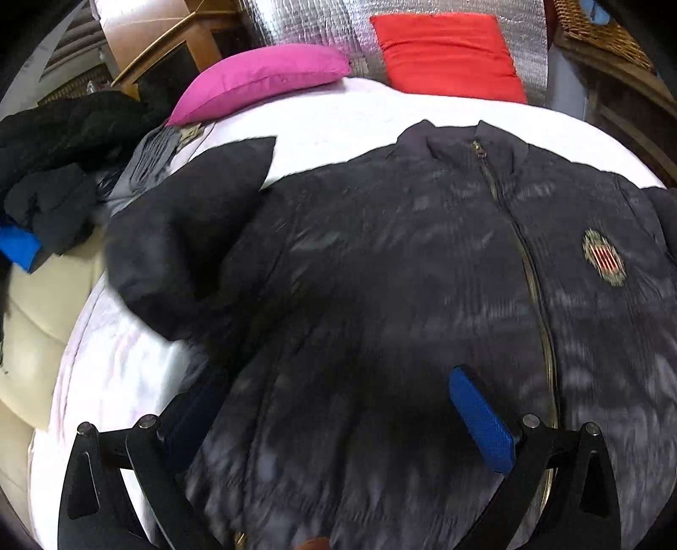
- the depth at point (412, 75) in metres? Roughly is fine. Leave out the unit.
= 0.47
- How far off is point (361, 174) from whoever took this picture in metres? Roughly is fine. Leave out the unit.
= 0.24
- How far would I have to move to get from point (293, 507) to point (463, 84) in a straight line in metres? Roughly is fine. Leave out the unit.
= 0.77
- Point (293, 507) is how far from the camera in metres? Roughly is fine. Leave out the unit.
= 0.09
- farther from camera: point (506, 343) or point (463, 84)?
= point (463, 84)
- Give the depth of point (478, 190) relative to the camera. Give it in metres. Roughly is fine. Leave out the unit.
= 0.20
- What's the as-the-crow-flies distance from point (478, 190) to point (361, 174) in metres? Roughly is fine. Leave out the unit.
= 0.11
